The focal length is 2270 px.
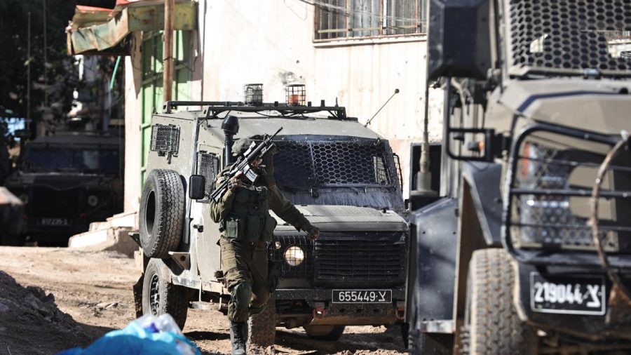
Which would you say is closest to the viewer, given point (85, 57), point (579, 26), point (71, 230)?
point (579, 26)

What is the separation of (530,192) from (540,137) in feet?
1.36

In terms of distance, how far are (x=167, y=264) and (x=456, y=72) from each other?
10.3m

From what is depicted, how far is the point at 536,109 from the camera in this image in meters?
9.82

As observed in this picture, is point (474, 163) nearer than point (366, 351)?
Yes

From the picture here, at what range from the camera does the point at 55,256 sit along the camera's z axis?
115 feet

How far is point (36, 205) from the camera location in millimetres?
41156

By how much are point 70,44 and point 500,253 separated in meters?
33.9

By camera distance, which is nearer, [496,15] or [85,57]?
[496,15]

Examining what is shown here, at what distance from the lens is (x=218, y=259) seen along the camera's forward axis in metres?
18.0

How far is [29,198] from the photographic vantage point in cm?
4094

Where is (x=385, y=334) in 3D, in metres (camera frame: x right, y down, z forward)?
(0.70, 1.55, 22.39)

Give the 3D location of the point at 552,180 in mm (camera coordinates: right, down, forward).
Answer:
(988, 13, 9461)

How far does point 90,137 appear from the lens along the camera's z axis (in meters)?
46.1

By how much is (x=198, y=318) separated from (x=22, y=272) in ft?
21.9

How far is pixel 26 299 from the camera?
68.6ft

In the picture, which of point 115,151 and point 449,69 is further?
point 115,151

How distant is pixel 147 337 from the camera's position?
11.2m

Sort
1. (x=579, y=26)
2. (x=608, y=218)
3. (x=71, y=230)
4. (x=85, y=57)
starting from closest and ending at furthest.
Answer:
1. (x=608, y=218)
2. (x=579, y=26)
3. (x=71, y=230)
4. (x=85, y=57)

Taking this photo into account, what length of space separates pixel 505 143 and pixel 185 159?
10.1 metres

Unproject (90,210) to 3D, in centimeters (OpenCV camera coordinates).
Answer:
(-419, 62, 4216)

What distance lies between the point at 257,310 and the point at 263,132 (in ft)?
8.68

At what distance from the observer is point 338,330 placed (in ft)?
68.1
